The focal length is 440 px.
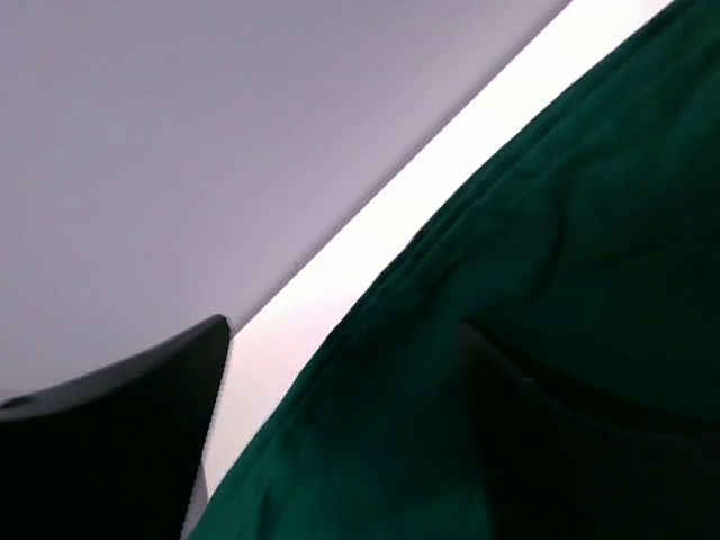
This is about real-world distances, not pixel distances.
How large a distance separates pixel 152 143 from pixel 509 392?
8.75 inches

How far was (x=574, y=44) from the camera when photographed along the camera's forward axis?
237 mm

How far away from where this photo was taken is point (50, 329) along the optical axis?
1.086ft

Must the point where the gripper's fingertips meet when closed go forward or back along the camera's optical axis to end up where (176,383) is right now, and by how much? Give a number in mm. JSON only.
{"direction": "back", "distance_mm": 47}

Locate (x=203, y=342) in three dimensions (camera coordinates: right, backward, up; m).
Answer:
(-0.042, -0.120, -0.019)

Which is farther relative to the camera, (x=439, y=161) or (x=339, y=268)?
(x=339, y=268)

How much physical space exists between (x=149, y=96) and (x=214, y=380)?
0.157 meters

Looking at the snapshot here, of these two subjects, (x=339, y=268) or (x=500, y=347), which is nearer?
(x=500, y=347)

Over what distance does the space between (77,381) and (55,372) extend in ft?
1.217

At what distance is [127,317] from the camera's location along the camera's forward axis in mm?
349

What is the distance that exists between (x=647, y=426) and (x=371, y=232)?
0.264m

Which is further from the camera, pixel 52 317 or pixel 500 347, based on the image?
pixel 52 317

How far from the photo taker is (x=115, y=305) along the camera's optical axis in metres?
0.332

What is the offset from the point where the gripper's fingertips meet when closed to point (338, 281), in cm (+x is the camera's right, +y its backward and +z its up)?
(-0.9, -18.5, 1.1)

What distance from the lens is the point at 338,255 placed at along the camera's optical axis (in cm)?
34.1

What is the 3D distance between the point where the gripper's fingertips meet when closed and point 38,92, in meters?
0.176

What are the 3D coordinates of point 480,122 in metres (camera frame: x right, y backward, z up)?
(0.076, -0.271, 0.093)

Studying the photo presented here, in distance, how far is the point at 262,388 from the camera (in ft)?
1.250

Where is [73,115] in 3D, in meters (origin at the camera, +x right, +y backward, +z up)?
(-0.136, -0.208, 0.075)

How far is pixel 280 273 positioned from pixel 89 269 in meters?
0.138

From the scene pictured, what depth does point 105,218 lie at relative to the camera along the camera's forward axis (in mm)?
262

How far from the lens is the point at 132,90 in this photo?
0.208 m

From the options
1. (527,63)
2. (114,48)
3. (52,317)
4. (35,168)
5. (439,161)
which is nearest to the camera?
(114,48)

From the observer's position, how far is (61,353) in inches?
14.24

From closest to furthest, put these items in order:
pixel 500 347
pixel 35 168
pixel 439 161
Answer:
pixel 500 347 < pixel 35 168 < pixel 439 161

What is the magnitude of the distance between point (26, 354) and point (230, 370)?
0.164 meters

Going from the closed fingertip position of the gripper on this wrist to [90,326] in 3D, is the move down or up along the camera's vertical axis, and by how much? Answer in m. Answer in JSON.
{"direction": "down", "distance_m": 0.025}
